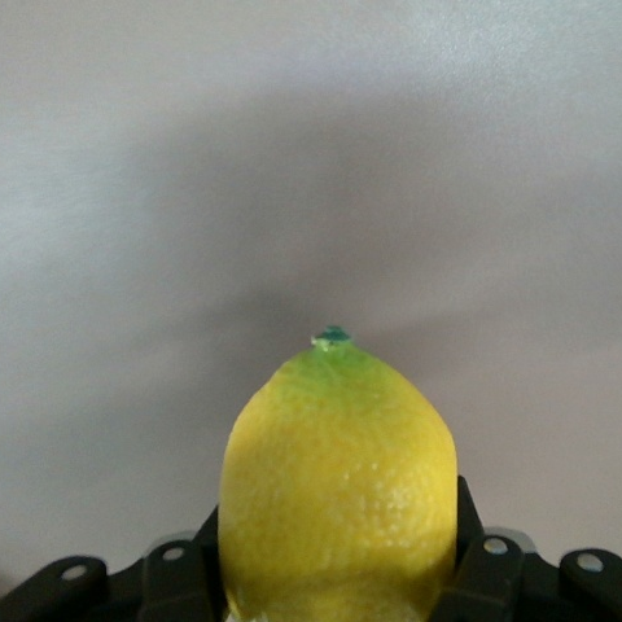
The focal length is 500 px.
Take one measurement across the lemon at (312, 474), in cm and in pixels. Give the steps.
Actual size: about 5.8 cm
Edges: (222, 474), (456, 474)
Apparent size = 456 - 222 = 234 px
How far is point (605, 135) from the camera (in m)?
0.216
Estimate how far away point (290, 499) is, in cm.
10.6
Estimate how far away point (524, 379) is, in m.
0.271
